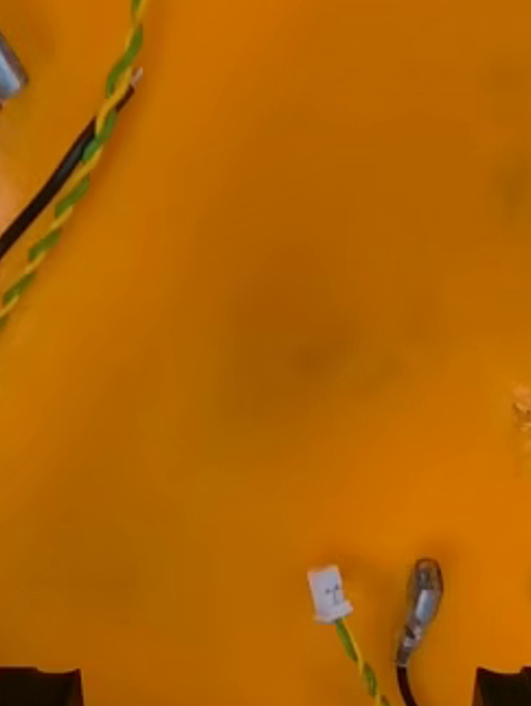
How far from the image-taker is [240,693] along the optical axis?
0.17 m

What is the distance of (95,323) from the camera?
129mm

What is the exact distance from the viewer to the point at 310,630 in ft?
0.53

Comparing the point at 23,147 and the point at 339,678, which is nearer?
the point at 23,147

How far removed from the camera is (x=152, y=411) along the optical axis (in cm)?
13.7

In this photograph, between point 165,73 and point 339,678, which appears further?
point 339,678

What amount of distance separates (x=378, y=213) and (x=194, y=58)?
0.110ft

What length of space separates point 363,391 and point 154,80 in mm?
57

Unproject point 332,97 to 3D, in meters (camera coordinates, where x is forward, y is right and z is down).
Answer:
(0.113, 0.009, -0.034)

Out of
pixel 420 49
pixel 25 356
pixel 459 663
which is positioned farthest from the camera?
pixel 459 663

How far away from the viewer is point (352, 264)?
0.12 metres

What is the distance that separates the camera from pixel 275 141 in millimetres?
116

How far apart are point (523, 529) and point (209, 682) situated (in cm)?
6.5

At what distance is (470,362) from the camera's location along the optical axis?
134mm

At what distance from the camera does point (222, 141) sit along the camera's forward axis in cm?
11.6

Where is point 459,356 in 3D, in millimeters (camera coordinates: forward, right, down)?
(134, 30, 0)

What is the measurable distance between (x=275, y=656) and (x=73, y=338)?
7.4cm

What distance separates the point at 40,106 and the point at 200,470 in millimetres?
63

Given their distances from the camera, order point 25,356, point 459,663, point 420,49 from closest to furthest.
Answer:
point 420,49, point 25,356, point 459,663

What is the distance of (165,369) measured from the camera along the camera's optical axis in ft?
0.44

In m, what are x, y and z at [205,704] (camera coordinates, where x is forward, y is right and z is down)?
(0.170, -0.011, 0.066)

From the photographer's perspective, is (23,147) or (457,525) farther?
(457,525)

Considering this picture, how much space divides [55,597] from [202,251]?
0.233 ft
